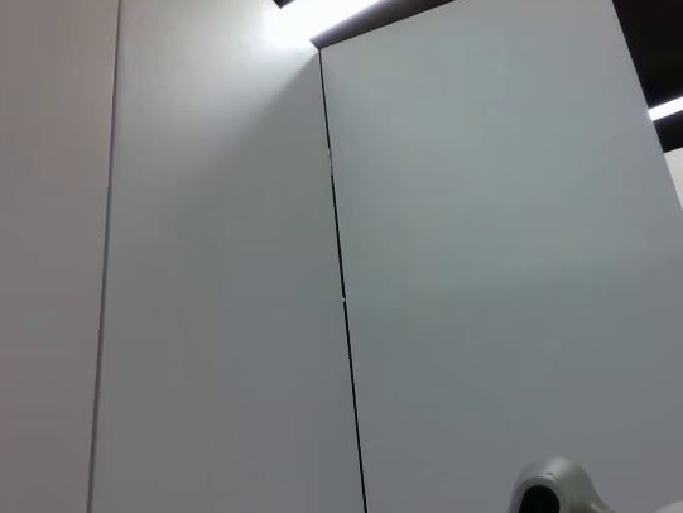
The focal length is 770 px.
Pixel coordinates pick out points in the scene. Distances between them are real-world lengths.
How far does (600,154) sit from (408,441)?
39.2cm

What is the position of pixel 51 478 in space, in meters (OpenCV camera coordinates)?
(-0.177, 0.135, 0.465)

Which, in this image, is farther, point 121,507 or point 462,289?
point 462,289

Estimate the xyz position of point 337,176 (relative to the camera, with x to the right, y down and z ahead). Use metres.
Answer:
(-0.005, -0.109, 1.045)

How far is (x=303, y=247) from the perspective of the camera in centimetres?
89.6

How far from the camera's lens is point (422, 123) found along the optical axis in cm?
100.8

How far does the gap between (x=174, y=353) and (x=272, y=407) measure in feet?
0.535

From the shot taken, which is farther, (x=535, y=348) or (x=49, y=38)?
(x=535, y=348)

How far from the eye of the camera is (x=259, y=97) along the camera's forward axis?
87.7cm

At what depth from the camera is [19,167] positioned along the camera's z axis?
497mm

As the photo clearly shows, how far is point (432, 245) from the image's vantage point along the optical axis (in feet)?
3.115

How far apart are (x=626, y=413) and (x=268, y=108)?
0.509 meters

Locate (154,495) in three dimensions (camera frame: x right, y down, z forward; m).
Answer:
(-0.133, 0.171, 0.546)

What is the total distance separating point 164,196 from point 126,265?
0.092m

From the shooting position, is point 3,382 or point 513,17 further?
point 513,17

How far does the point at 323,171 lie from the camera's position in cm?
101.7

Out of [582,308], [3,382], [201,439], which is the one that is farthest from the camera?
[582,308]

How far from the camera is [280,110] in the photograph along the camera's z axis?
3.048 feet

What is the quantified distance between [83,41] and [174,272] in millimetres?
193

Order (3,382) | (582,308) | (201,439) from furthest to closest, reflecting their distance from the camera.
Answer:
(582,308) > (201,439) > (3,382)

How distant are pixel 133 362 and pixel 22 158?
16.3 cm

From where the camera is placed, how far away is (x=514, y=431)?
33.11 inches

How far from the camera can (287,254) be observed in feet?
2.788
